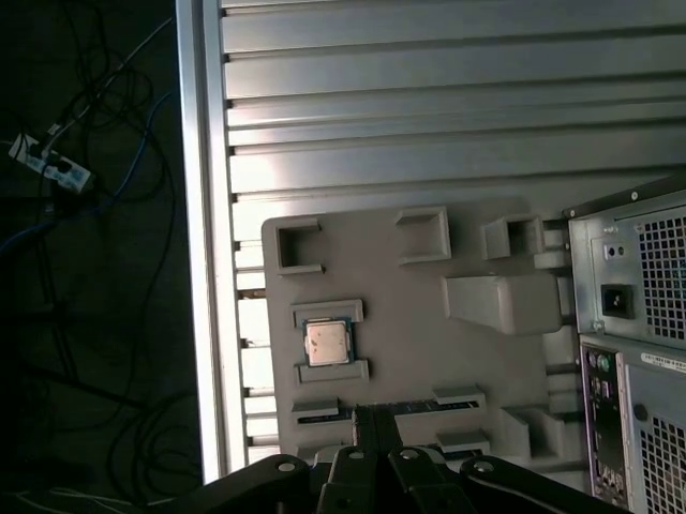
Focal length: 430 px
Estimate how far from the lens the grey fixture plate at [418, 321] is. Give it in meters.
I'd say 0.341 m.
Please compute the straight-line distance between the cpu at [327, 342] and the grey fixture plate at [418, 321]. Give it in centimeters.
Approximately 7.5 cm.
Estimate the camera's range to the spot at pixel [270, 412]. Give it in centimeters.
Estimated at 34.7 cm.
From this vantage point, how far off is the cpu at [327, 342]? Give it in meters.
Approximately 0.327 m.
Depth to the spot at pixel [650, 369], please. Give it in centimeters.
Close to 26.1 cm.
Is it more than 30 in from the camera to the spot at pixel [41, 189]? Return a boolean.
true
